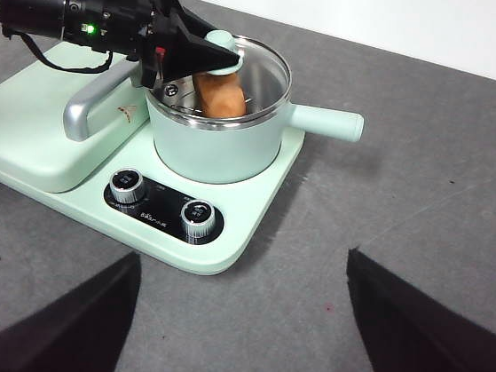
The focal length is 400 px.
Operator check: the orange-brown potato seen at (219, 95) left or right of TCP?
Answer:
left
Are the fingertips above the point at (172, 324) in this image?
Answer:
yes
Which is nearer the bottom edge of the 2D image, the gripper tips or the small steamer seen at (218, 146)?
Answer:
the gripper tips
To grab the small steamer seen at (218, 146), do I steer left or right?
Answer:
left
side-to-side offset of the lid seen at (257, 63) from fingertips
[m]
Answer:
right: 0.018 meters
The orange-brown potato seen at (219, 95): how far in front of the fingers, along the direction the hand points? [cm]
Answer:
31.5 centimeters
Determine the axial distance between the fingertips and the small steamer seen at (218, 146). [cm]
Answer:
27.1 centimeters
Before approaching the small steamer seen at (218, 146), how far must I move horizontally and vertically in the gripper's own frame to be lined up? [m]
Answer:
left: 0.024 meters; down: 0.051 meters
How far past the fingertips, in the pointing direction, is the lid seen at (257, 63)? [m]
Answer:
0.363 meters
